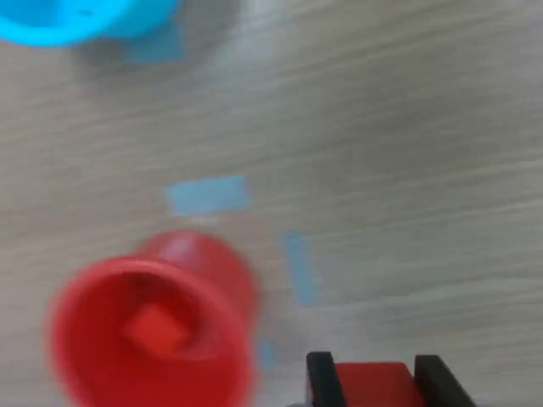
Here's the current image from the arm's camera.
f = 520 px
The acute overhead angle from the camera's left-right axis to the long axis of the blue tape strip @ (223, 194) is 8 deg.
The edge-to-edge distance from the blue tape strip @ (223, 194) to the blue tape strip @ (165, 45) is 64 mm.
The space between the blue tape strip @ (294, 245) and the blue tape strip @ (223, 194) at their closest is 24 mm.
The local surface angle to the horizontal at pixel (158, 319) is 4 deg.
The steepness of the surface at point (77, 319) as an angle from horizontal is 84 deg.
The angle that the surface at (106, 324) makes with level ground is 86 deg.
